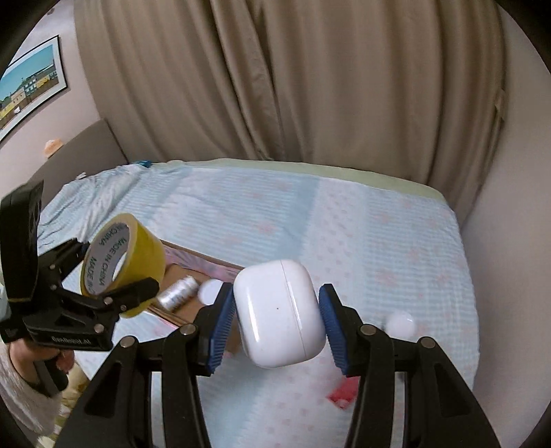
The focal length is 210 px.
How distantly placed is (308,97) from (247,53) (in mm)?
302

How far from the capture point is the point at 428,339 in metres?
0.061

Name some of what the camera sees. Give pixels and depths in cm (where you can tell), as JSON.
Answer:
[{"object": "box", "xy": [193, 262], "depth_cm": 50.7}, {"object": "silver spool", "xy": [177, 293], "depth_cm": 45.7}, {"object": "tape roll", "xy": [138, 248]}]

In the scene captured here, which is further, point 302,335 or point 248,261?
point 248,261

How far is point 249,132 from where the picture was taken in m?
0.842

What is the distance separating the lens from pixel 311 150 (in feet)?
2.773

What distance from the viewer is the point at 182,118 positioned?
0.863 metres

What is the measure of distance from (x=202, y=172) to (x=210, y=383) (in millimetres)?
829

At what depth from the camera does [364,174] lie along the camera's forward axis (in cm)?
73.1

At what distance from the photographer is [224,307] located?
3.73 inches

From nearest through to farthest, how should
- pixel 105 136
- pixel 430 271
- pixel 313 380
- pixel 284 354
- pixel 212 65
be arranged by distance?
pixel 284 354
pixel 313 380
pixel 430 271
pixel 212 65
pixel 105 136

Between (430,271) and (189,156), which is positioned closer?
(430,271)

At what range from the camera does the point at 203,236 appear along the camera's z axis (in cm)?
63.2

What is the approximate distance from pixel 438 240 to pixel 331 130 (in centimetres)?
54.0

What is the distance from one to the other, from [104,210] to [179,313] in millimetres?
775

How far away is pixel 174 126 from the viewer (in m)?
0.915

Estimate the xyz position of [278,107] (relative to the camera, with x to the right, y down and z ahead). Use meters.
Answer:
(0.015, -0.517, 0.764)

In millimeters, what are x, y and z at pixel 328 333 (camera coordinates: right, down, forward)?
(26, 48, 92)
